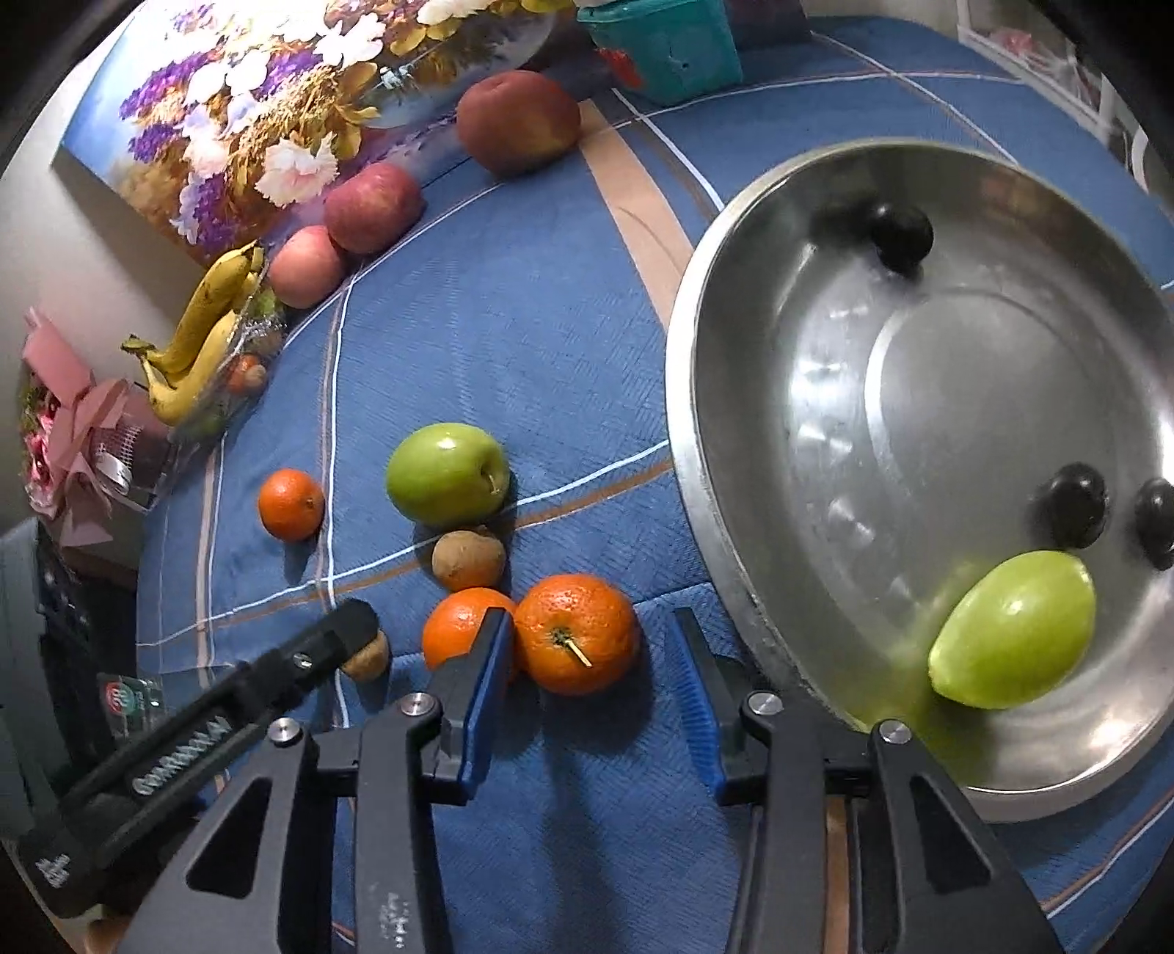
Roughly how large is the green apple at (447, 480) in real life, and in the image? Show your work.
Physical size ≈ 3.7 cm
Opposite edges: (447, 423), (447, 527)
Apparent size = 527 - 423 = 104 px
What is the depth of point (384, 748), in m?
0.063
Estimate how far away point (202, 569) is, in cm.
29.5
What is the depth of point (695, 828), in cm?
11.0
